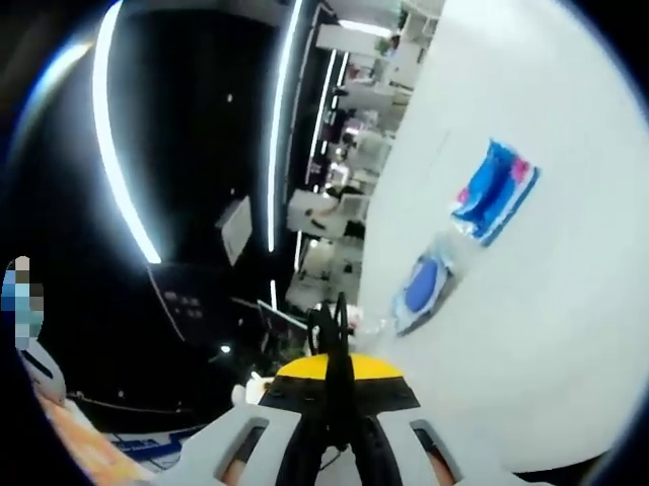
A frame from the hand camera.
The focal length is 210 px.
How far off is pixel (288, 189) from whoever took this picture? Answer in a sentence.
Measured from the camera, pixel (288, 189) is 513.9 cm away.
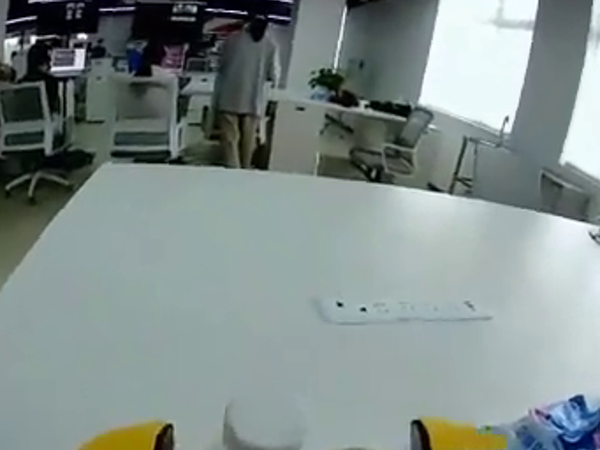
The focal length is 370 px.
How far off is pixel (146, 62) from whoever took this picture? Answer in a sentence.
Measured from the camera, pixel (146, 62) is 232.6 cm away.
